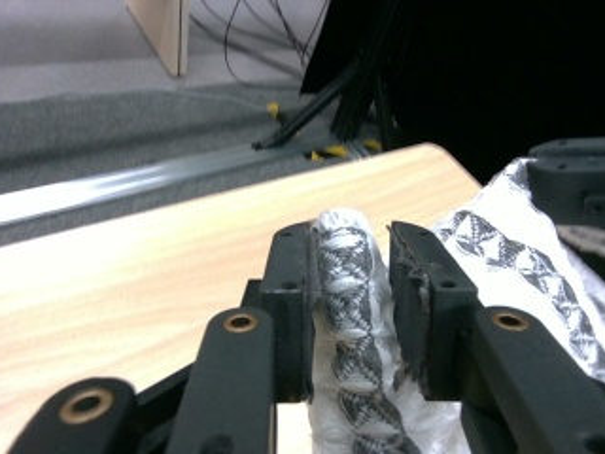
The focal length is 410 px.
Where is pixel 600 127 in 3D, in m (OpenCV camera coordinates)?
(0.618, -0.206, 0.819)

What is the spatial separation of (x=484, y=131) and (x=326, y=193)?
79.9cm

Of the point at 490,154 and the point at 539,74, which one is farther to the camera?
the point at 490,154

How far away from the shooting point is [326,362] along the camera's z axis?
0.11 meters

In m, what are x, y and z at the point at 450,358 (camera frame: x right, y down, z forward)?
(0.028, 0.025, 0.076)

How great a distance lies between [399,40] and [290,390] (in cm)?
131.9

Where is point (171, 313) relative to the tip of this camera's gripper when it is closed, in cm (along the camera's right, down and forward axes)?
(-11.3, 5.7, 20.0)

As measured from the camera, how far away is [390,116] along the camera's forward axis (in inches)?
52.50

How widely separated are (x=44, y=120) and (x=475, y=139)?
4.055 feet

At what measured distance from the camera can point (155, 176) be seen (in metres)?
1.19

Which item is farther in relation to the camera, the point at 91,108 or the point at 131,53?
the point at 131,53

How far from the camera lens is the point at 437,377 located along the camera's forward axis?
77 millimetres

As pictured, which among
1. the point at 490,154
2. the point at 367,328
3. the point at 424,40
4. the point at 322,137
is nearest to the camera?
the point at 367,328

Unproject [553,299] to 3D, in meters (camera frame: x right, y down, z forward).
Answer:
(0.057, 0.016, 0.090)

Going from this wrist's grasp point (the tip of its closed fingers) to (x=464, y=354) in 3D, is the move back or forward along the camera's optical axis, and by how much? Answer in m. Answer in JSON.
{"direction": "back", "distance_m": 0.040}

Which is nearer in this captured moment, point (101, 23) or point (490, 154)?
point (490, 154)

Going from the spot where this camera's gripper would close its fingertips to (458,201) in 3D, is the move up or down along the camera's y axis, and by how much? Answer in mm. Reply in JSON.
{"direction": "up", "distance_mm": 38}

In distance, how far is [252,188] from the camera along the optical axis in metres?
0.42

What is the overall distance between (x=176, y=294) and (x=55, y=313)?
3.20 inches

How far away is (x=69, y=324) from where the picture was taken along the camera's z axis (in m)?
0.29

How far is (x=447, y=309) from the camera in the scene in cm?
7.3

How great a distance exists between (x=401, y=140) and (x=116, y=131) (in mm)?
897

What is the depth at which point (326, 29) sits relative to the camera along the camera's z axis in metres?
1.24

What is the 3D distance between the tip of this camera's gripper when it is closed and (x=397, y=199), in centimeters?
36.0

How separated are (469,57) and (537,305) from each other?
1.13 m

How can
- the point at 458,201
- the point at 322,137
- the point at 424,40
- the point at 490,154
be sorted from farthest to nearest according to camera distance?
1. the point at 322,137
2. the point at 424,40
3. the point at 490,154
4. the point at 458,201

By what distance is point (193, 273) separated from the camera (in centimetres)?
33.9
